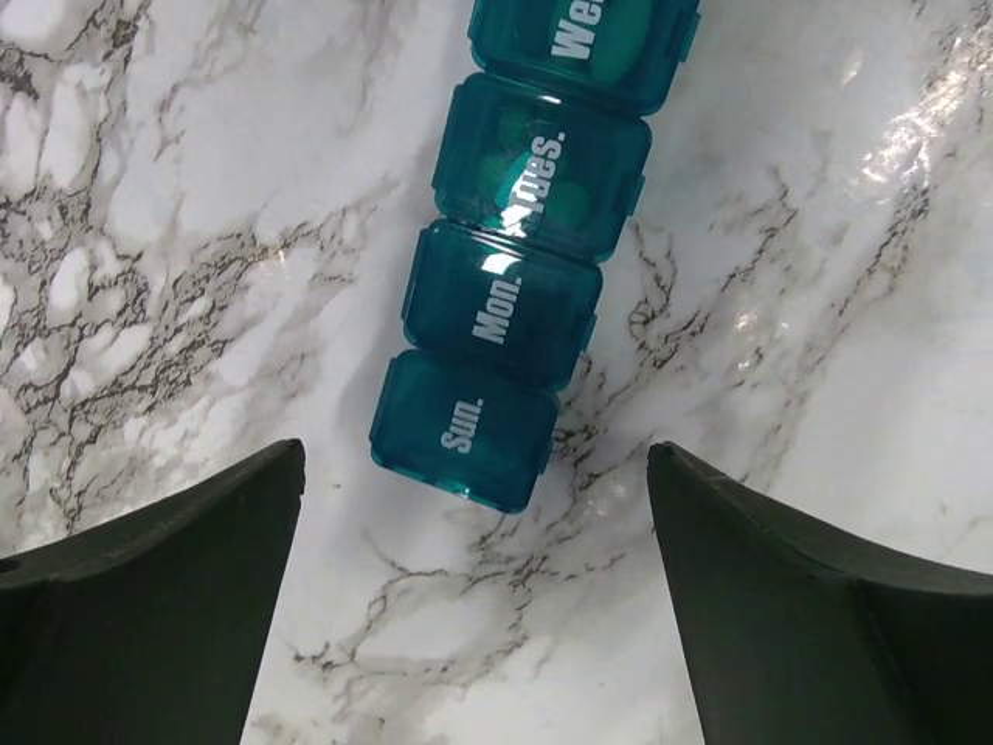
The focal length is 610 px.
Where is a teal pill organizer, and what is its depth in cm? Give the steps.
Location: (494, 301)
Endpoints: (410, 277), (589, 334)
Size in the image = √((589 − 410)² + (334 − 277)²) = 188 px
True size ≈ 4.0 cm
Depth = focal length × true size ÷ size in the image = 610 × 4.0 ÷ 188 = 13.0 cm
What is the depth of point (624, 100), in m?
0.110
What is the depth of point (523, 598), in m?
0.177
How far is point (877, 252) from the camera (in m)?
0.135
